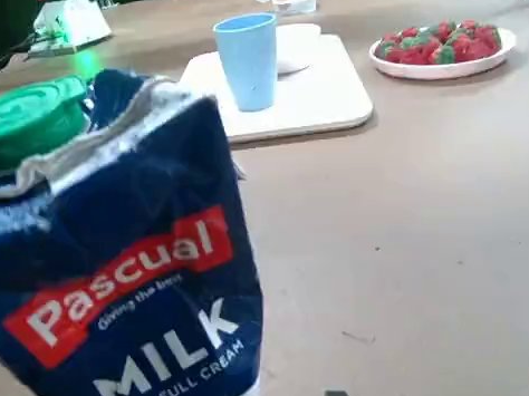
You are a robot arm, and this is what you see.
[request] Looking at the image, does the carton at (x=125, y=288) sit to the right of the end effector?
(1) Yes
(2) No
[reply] 2
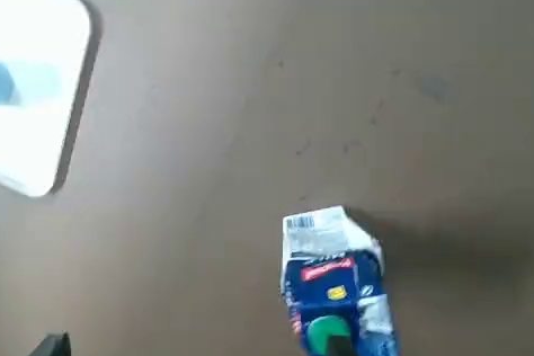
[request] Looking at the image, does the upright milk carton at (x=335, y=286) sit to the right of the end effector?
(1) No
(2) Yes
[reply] 2
